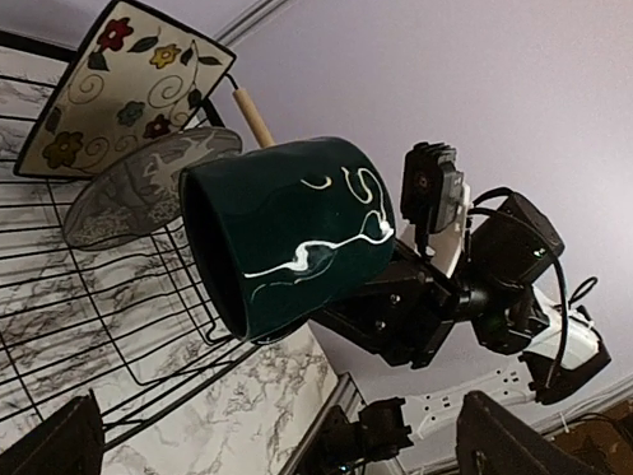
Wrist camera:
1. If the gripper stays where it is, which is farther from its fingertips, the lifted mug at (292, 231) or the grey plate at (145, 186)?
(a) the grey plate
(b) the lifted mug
a
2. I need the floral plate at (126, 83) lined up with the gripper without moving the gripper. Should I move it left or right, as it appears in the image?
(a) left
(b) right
b
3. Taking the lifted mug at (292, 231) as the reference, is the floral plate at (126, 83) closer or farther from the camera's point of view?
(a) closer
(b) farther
b
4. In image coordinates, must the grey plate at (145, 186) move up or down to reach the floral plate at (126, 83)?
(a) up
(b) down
a
